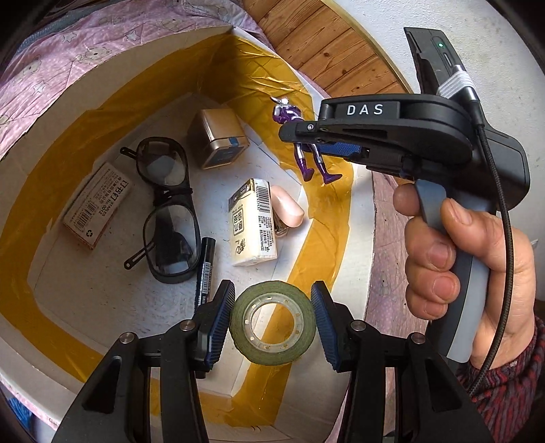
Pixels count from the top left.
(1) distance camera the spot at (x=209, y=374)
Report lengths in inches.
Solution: 6.5 inches
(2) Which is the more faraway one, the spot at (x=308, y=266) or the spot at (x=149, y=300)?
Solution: the spot at (x=308, y=266)
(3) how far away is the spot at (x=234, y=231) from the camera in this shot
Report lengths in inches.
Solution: 8.2 inches
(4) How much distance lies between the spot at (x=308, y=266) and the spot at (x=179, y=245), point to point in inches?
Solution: 5.0 inches
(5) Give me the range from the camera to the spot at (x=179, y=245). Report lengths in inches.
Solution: 7.0 inches
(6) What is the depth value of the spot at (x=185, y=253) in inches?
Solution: 7.0 inches
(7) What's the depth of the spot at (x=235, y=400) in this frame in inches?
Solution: 6.0 inches
